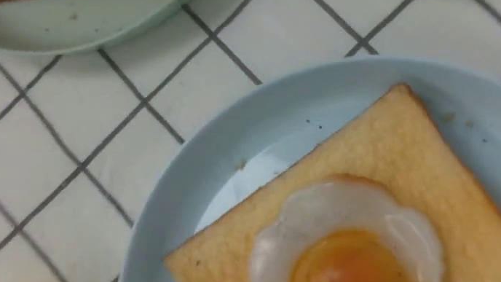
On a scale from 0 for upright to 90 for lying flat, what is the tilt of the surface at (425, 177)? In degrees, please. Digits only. 86
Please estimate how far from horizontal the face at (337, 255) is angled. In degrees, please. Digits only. 12
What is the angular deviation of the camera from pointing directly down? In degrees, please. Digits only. 20
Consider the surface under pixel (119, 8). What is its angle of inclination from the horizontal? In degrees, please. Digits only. 6
